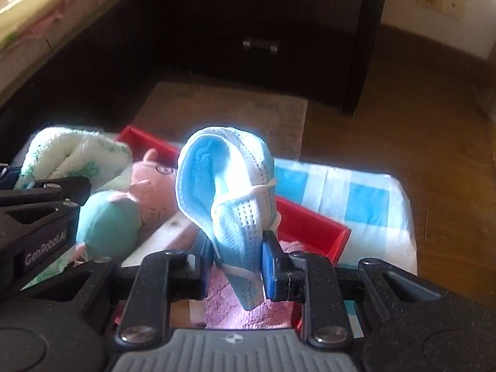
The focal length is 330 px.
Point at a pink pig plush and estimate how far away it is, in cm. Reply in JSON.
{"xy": [151, 180], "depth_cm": 33.0}
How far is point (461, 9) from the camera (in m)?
0.775
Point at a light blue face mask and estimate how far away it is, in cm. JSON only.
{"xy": [225, 188], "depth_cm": 13.4}
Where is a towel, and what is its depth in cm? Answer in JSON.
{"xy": [60, 152], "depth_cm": 16.4}
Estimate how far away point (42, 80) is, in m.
0.509
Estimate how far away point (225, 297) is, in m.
0.281
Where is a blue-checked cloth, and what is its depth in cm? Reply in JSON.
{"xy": [371, 204], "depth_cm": 37.5}
